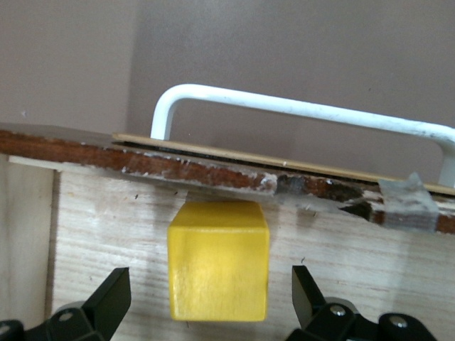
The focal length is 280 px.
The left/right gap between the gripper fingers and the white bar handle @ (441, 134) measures 11.5 centimeters to the right.
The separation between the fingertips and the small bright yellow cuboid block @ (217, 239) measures 4.7 centimeters.
